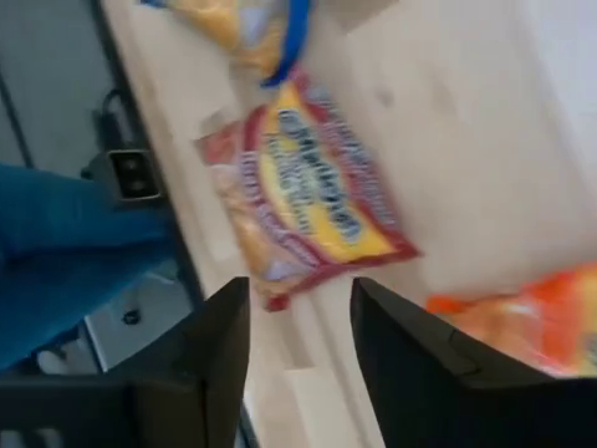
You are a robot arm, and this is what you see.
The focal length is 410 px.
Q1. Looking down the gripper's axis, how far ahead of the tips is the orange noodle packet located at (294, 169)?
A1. About 0.144 metres.

